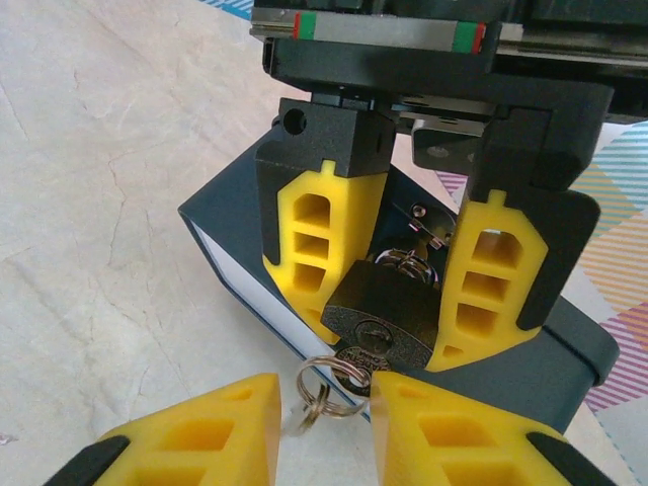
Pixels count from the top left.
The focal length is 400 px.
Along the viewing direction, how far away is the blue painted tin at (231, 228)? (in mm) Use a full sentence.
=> The blue painted tin at (231, 228) sits 161 mm from the camera.
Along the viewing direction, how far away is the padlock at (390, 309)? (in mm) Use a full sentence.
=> The padlock at (390, 309) sits 113 mm from the camera.
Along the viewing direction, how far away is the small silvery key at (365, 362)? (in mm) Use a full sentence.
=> The small silvery key at (365, 362) sits 127 mm from the camera.
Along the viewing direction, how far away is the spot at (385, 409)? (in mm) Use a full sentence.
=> The spot at (385, 409) sits 77 mm from the camera.
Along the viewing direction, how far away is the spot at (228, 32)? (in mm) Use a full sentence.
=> The spot at (228, 32) sits 530 mm from the camera.
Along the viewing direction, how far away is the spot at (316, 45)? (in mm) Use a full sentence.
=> The spot at (316, 45) sits 87 mm from the camera.
